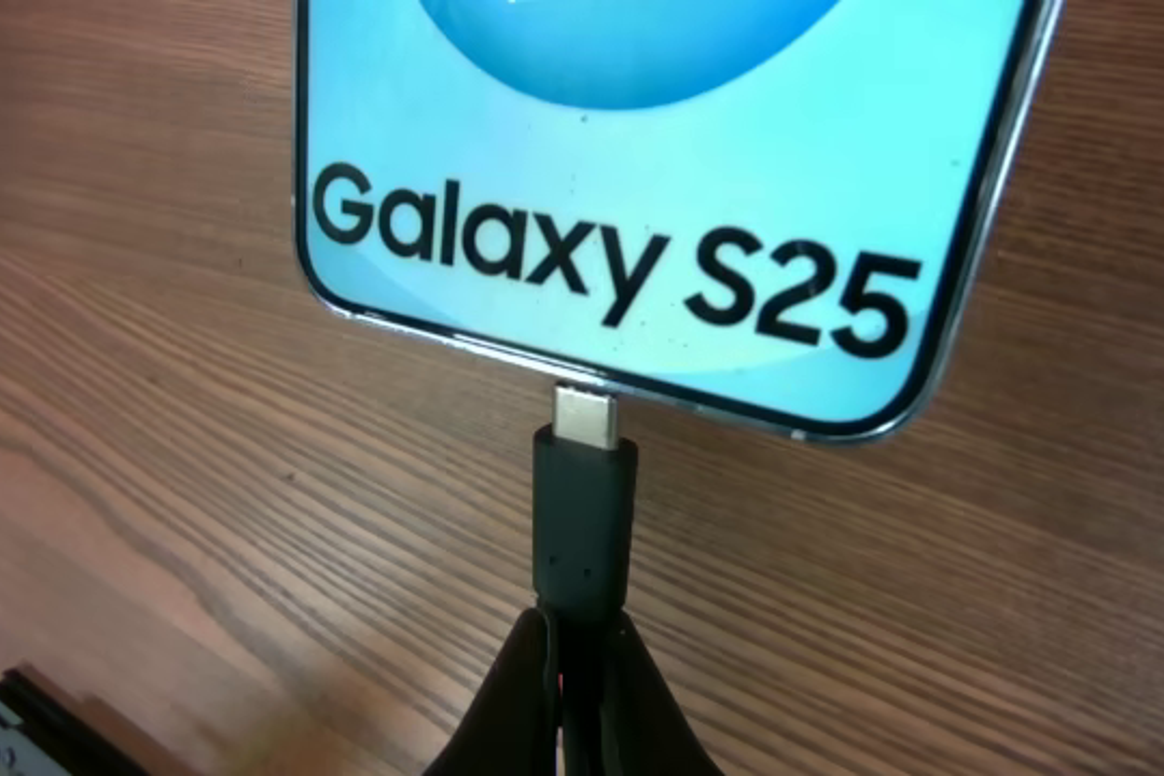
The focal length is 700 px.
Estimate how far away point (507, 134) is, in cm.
7.0
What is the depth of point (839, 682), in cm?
22.6
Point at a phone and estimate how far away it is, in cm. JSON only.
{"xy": [649, 195], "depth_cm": 6.6}
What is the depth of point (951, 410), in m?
0.21
